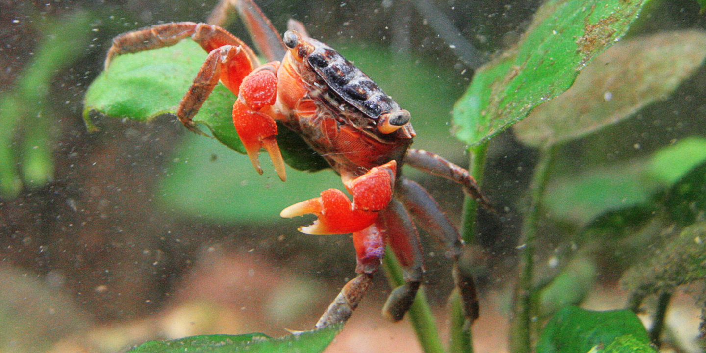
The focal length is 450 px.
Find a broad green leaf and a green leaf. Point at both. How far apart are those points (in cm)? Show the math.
Broad green leaf: at (234, 185), depth ≈ 6.2 cm
Green leaf: at (166, 92), depth ≈ 4.5 cm
Difference in the image plane ≈ 1.0 cm
Depth difference = 6.2 − 4.5 = 1.7 cm
Distance = √(difference in the image plane² + depth difference²) = √(1.0² + 1.7²) = 2.0 cm
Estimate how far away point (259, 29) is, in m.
0.060
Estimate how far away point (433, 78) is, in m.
0.070
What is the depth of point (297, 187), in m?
0.061
